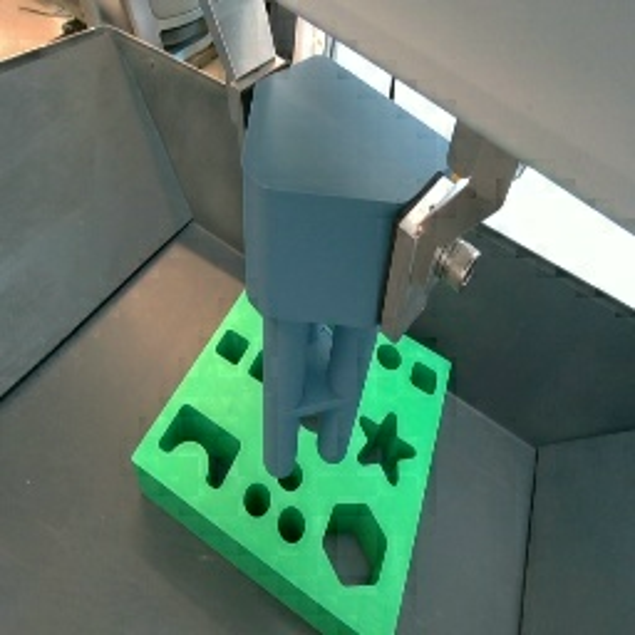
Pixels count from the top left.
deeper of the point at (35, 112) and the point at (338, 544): the point at (35, 112)
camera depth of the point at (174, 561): 12.9 in
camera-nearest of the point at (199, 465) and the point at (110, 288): the point at (199, 465)
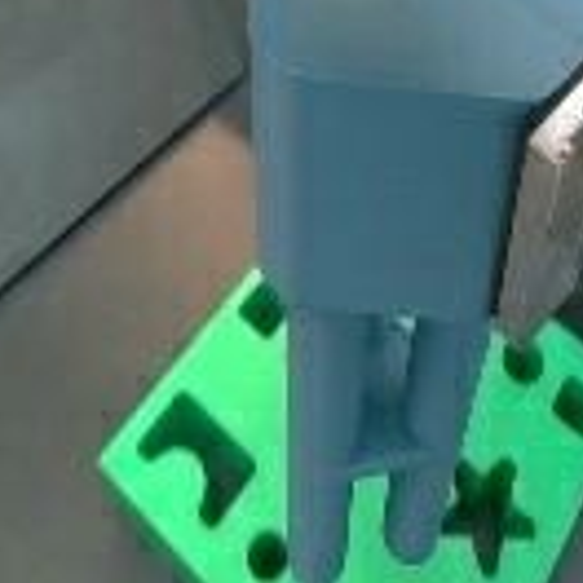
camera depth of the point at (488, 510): 16.4 in
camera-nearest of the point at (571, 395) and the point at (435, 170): the point at (435, 170)
